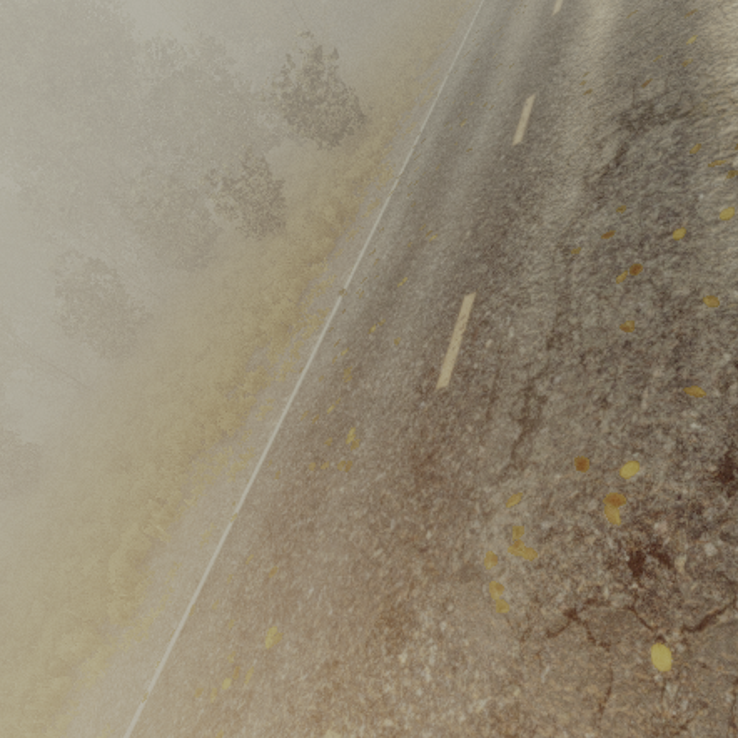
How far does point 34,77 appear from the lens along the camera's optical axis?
21.4 metres

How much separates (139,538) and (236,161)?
22253 millimetres

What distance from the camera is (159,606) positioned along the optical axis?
8162 millimetres

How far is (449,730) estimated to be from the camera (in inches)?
147

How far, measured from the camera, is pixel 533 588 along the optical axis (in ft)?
13.1

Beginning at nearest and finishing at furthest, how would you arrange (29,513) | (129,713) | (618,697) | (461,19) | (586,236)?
(618,697)
(586,236)
(129,713)
(29,513)
(461,19)

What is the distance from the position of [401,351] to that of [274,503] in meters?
2.71

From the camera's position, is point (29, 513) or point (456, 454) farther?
point (29, 513)

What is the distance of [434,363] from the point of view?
659 centimetres

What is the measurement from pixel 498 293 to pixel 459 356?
38.1 inches

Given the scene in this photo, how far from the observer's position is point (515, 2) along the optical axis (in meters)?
14.7

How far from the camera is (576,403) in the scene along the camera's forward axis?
4.78 meters

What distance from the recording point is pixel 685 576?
3.43 m

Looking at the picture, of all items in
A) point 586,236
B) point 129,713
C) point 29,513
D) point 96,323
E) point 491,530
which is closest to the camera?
point 491,530

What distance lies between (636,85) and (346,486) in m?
6.59

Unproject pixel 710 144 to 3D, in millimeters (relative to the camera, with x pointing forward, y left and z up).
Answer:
(5761, -3497, 2320)

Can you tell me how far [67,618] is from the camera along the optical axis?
10.4m

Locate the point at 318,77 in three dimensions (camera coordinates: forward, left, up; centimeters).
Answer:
(1784, 176, 982)

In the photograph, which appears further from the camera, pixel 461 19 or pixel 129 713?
pixel 461 19

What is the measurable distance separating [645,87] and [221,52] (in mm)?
23543

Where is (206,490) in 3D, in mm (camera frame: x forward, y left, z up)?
(9660, 3020, -2224)

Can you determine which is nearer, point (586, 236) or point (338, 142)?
point (586, 236)
